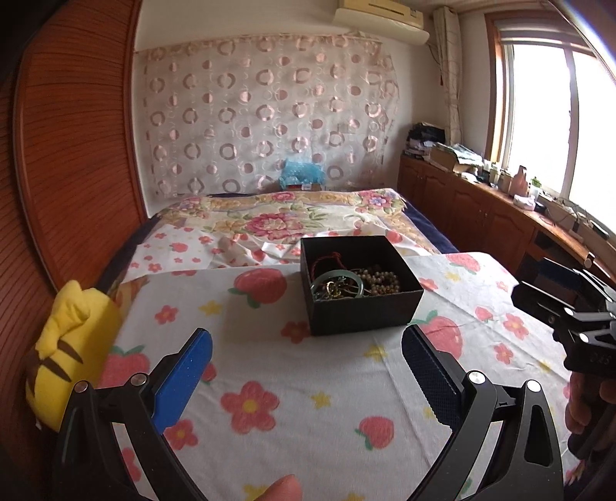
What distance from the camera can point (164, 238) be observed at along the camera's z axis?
0.870 m

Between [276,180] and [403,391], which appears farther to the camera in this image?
[276,180]

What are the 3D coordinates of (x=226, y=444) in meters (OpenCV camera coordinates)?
(-0.070, 0.157, 0.151)

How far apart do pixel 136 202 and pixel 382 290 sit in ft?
4.078

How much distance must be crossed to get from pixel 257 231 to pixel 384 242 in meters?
0.800

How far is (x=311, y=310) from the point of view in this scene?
0.249 meters

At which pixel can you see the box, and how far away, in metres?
(360,283), 0.283 metres

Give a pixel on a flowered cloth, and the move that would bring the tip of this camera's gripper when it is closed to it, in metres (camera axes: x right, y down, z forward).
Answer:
(308, 405), offset (0.001, 0.097, 0.060)

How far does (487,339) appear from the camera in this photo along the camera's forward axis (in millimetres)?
239

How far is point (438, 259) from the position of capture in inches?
15.61

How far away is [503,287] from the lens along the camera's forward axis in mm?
326

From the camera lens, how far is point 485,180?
4.421 ft

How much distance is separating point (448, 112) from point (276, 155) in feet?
5.320

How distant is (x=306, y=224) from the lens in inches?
44.15

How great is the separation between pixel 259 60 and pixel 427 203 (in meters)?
1.851

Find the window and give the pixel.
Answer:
(546,116)

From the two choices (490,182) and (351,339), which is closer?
(351,339)

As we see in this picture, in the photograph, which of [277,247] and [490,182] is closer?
[277,247]

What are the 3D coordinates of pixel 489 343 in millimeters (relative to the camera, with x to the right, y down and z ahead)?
(242, 109, 233)

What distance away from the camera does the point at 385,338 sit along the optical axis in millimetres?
255
